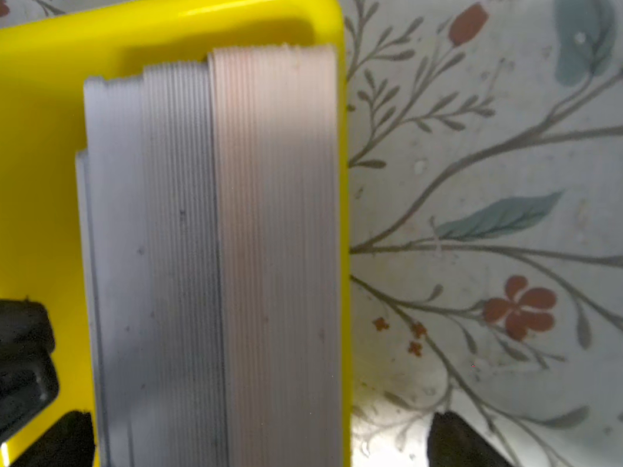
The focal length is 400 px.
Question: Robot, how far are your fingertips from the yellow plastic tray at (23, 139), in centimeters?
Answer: 9.4 cm

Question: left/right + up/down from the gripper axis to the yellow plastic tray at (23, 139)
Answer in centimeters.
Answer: 6.3 cm to the left, 5.5 cm up

